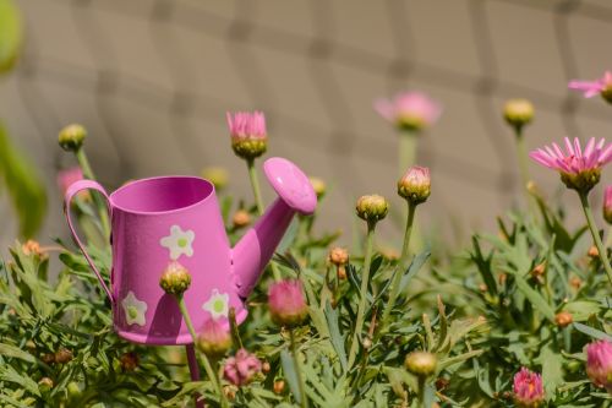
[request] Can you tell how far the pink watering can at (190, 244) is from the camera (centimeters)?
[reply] 68.8 centimeters
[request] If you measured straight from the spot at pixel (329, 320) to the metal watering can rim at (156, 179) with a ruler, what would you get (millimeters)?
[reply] 97 millimeters
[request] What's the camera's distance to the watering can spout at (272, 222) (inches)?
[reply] 27.5 inches
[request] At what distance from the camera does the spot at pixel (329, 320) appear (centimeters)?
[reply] 68.3 centimeters
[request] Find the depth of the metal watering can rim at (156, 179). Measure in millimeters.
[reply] 726 millimeters
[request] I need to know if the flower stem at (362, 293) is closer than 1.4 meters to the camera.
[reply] yep
